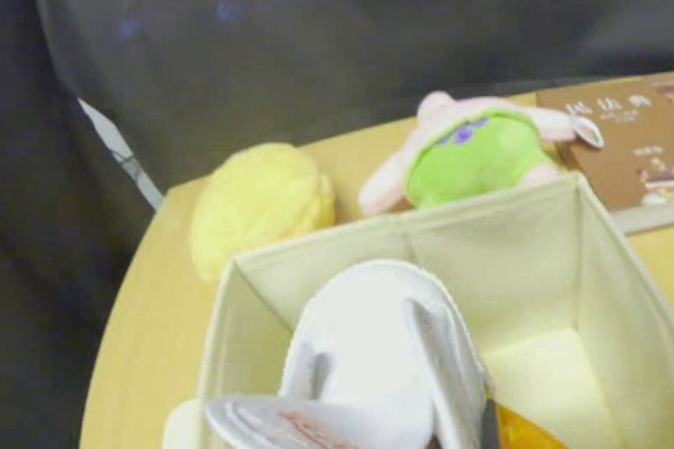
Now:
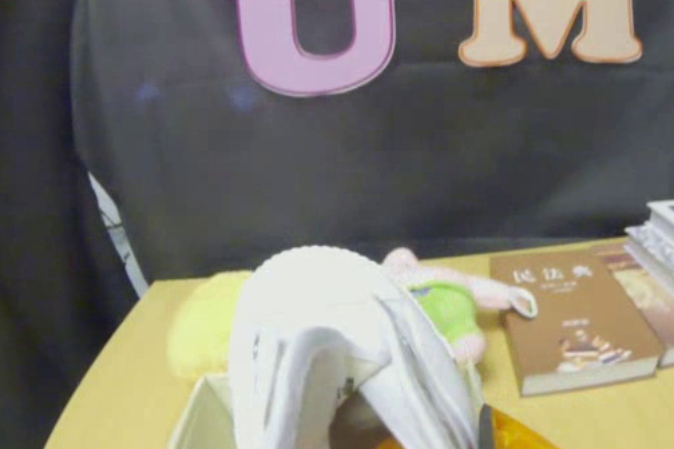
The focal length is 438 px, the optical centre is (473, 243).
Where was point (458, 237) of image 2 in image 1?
[493, 82]
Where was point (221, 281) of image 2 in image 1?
[235, 162]
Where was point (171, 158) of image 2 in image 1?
[165, 59]
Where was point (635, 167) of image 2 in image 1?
[672, 6]
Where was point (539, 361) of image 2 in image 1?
[621, 194]
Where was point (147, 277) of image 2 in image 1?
[160, 186]
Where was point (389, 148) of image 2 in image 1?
[405, 1]
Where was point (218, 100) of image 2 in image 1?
out of view
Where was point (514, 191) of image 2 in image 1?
[547, 35]
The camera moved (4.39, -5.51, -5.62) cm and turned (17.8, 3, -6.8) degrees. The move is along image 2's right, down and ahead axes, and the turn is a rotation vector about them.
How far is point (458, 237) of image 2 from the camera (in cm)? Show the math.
In image 1: (493, 82)
Lens distortion: too large to triangulate
Depth ≈ 80.6 cm
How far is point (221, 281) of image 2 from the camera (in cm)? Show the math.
In image 1: (235, 162)
Lens distortion: too large to triangulate
Depth ≈ 48.8 cm
